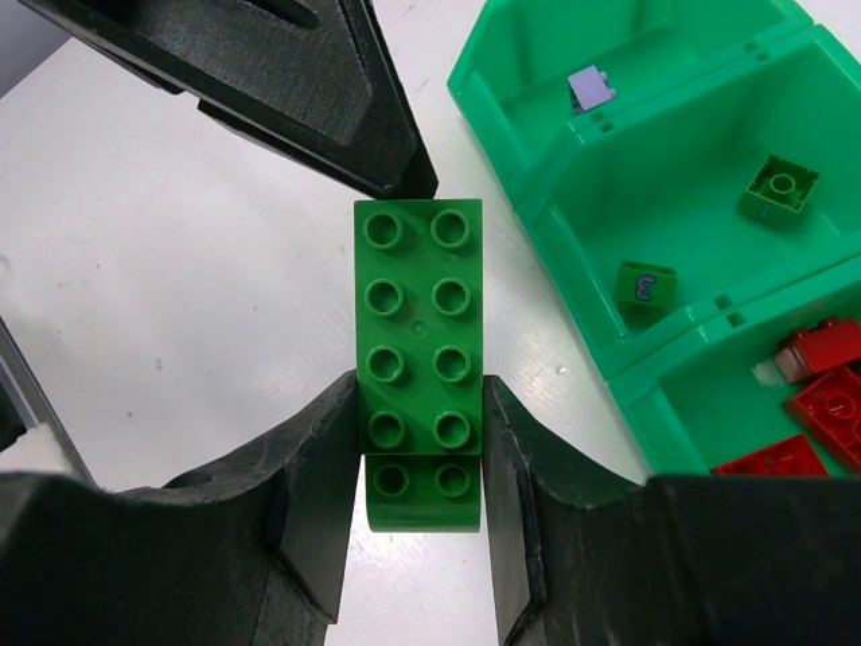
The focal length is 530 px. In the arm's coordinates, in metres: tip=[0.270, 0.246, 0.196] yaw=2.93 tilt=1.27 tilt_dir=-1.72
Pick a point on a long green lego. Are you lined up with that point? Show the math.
Long green lego: at (419, 350)
Going straight down, the gripper lands at: (422, 385)
Gap right in the image ≈ 0.005 m
Gap up in the image ≈ 0.002 m
Image right, in the arm's axes = (cos(yaw), sin(yaw)) = (cos(2.93), sin(2.93)) = (-0.978, 0.210)
Image up, in the arm's axes = (-sin(yaw), cos(yaw)) = (-0.210, -0.978)
Move = gap right * image right + gap up * image up = 0.005 * (-0.978, 0.210) + 0.002 * (-0.210, -0.978) = (-0.005, -0.001) m
Goal = tip + move = (0.270, 0.246) + (-0.005, -0.001) = (0.265, 0.245) m
Distance to move = sqrt((-0.005)^2 + (-0.001)^2) = 0.005 m
Lined up (within 0.02 m)? 0.005 < 0.02, so yes
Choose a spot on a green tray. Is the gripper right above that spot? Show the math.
Green tray: at (538, 202)
Going straight down, the gripper lands at: (422, 385)
Gap right in the image ≈ 0.034 m
Gap up in the image ≈ 0.141 m
Image right, in the arm's axes = (cos(yaw), sin(yaw)) = (cos(2.93), sin(2.93)) = (-0.978, 0.210)
Image up, in the arm's axes = (-sin(yaw), cos(yaw)) = (-0.210, -0.978)
Move = gap right * image right + gap up * image up = 0.034 * (-0.978, 0.210) + 0.141 * (-0.210, -0.978) = (-0.063, -0.131) m
Goal = tip + move = (0.270, 0.246) + (-0.063, -0.131) = (0.207, 0.115) m
Distance to move = sqrt((-0.063)^2 + (-0.131)^2) = 0.145 m
Lined up (within 0.02 m)? 0.145 >= 0.02, so no
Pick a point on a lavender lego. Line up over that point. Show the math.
Lavender lego: at (591, 90)
Going straight down, the gripper lands at: (422, 385)
Gap right in the image ≈ 0.073 m
Gap up in the image ≈ 0.227 m
Image right, in the arm's axes = (cos(yaw), sin(yaw)) = (cos(2.93), sin(2.93)) = (-0.978, 0.210)
Image up, in the arm's axes = (-sin(yaw), cos(yaw)) = (-0.210, -0.978)
Move = gap right * image right + gap up * image up = 0.073 * (-0.978, 0.210) + 0.227 * (-0.210, -0.978) = (-0.119, -0.207) m
Goal = tip + move = (0.270, 0.246) + (-0.119, -0.207) = (0.151, 0.039) m
Distance to move = sqrt((-0.119)^2 + (-0.207)^2) = 0.239 m
Lined up before the move (within 0.02 m)? 0.239 >= 0.02, so no
